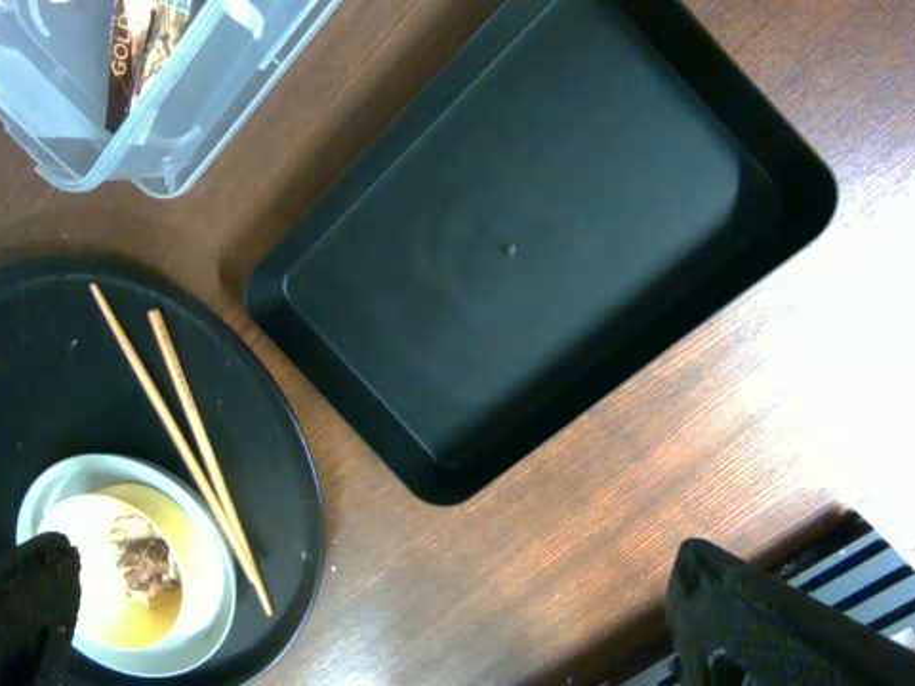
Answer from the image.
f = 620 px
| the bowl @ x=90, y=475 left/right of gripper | Left. |
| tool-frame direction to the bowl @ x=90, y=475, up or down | Down. |
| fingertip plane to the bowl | 29.9 centimeters. |
